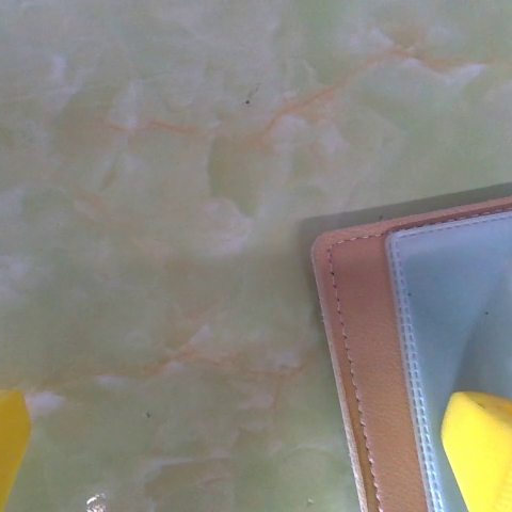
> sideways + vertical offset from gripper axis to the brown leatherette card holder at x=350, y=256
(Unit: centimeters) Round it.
3 right, 2 up
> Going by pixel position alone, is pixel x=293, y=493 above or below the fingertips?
below
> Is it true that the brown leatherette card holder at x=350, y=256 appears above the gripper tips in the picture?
yes
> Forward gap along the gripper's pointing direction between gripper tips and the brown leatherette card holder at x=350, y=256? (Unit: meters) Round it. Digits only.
0.02
